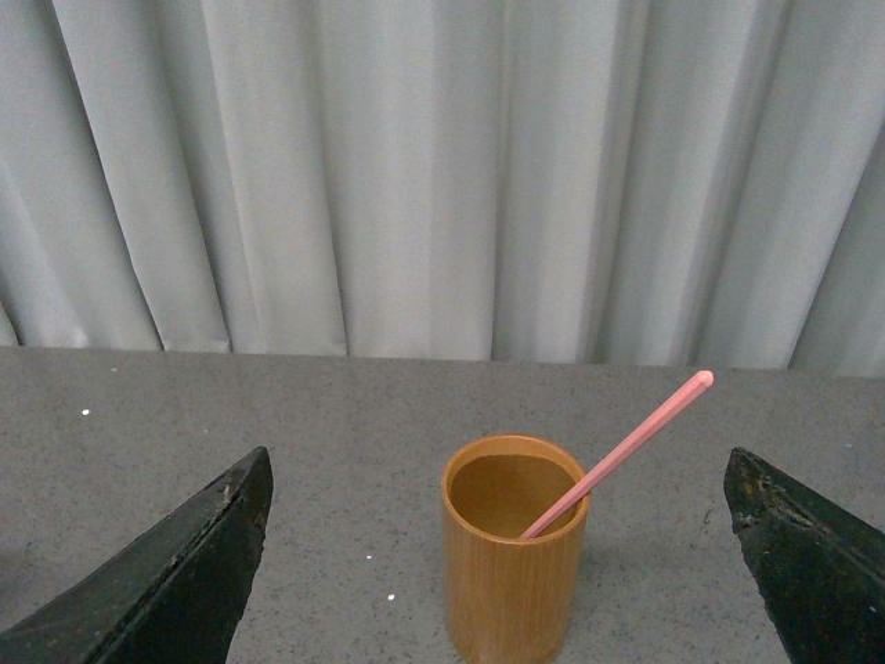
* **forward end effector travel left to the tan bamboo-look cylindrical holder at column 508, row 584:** 4 in.
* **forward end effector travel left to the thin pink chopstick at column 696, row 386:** 5 in.
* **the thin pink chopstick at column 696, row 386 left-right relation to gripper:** Right.
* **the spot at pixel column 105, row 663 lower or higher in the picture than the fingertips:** Lower.
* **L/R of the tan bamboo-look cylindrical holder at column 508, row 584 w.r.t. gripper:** Right.
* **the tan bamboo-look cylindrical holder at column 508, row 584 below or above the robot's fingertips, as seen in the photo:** Below.
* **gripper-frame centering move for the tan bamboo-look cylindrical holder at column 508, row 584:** 1 in to the right, 7 in down.
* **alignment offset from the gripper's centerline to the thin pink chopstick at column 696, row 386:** 4 in to the right, 3 in down.
